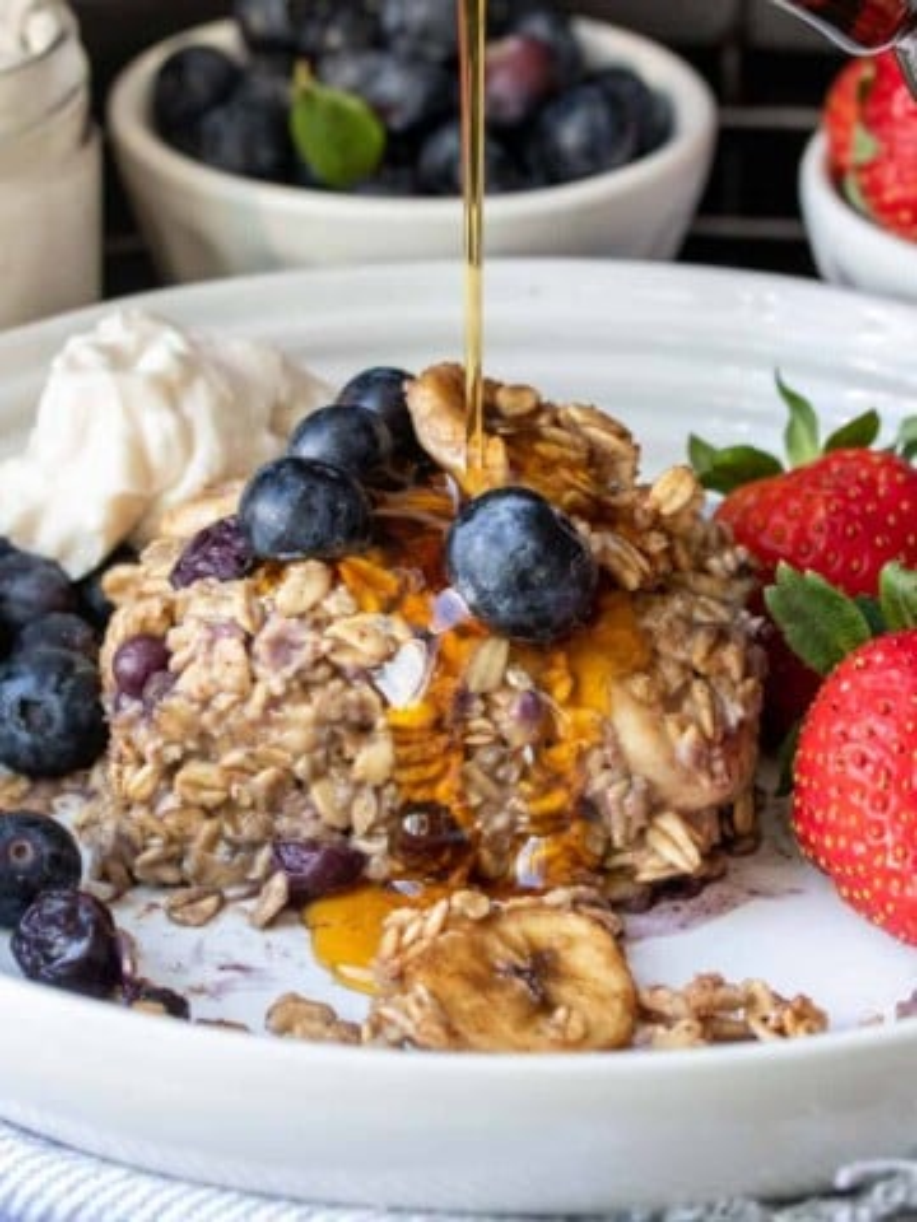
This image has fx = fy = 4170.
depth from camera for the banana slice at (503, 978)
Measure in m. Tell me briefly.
It's roughly 0.444 metres from the lens.
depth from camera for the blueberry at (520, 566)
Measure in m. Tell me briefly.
It's roughly 0.454 metres from the lens.
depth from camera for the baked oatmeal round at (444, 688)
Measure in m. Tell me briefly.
It's roughly 0.463 metres from the lens.
